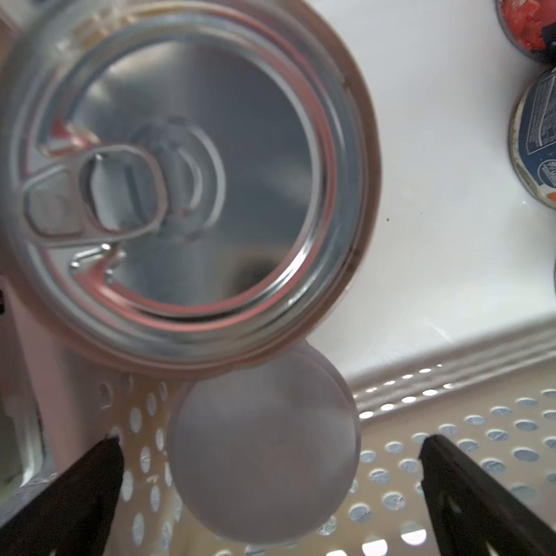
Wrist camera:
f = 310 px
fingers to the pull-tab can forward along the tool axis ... 1.0 cm
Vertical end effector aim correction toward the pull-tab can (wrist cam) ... up
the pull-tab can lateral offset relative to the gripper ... left by 2.2 cm
